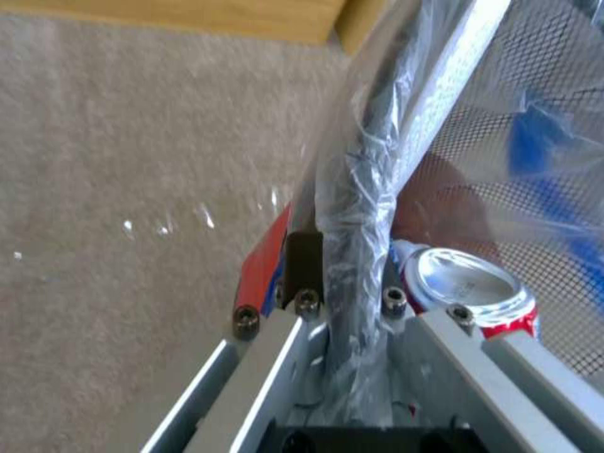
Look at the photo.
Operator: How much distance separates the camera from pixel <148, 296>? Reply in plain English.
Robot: The z-distance from the camera to pixel <148, 296> is 375 mm.
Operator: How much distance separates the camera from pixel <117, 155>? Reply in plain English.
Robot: The z-distance from the camera to pixel <117, 155> is 409 mm.
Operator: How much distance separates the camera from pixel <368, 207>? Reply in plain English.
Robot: The z-distance from the camera to pixel <368, 207> is 116 mm.
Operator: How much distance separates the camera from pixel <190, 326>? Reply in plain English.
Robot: The z-distance from the camera to pixel <190, 326> is 386 mm.
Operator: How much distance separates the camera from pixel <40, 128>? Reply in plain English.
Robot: The z-distance from the camera to pixel <40, 128> is 377 mm.
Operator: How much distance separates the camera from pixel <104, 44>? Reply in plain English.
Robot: The z-distance from the camera to pixel <104, 44> is 446 mm.
